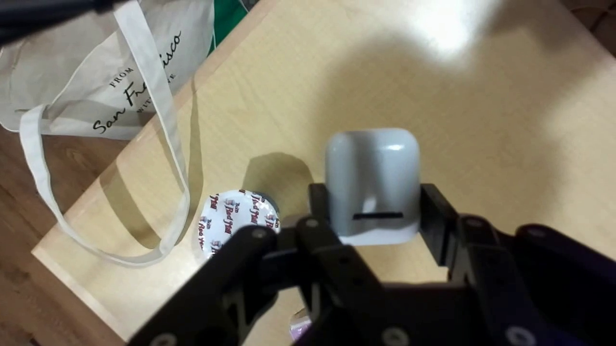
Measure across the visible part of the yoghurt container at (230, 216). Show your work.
Physical size ≈ 9.8 cm
Edges: (197, 231), (273, 202)
Size in pixels = √((273 − 197)² + (231 − 202)²) = 81 px
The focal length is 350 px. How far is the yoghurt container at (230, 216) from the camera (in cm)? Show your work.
Distance = focal length × physical size / size in pixels = 350 × 9.8 / 81 = 42.3 cm
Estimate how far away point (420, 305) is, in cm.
9.0
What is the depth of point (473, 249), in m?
0.10
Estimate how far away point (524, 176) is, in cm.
46.6
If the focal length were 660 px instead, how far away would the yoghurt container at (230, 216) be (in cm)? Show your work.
Distance = focal length × physical size / size in pixels = 660 × 9.8 / 81 = 79.9 cm
